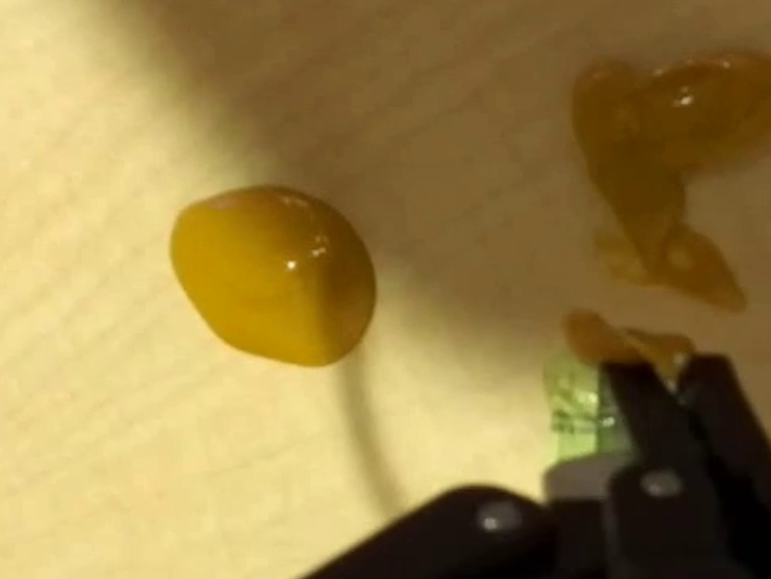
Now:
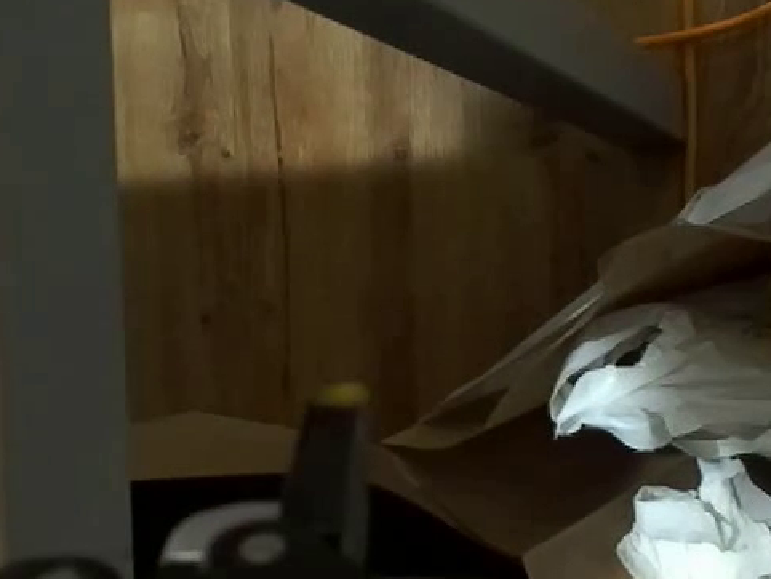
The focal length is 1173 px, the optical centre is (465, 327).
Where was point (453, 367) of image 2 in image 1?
hidden
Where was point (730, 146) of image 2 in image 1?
out of view
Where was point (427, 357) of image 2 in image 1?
hidden
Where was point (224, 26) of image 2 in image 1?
out of view
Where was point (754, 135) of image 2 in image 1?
out of view
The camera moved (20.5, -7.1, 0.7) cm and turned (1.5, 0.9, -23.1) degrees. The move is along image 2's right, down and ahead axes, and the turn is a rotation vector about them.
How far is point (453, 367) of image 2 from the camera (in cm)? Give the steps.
Same point in image 1: hidden, so can't triangulate
Estimated depth ≈ 99.8 cm
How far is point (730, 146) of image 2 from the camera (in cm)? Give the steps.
Same point in image 1: out of view, so can't triangulate
Estimated depth ≈ 91.3 cm
